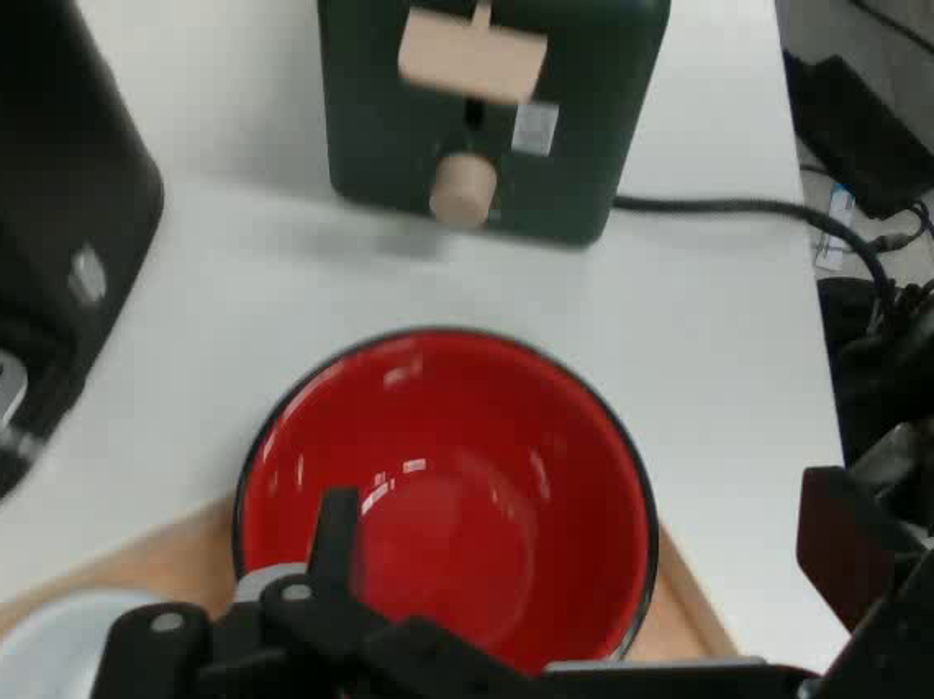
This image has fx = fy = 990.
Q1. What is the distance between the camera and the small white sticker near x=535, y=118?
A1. 39.2 cm

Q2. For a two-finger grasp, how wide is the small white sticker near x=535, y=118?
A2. 1.6 cm

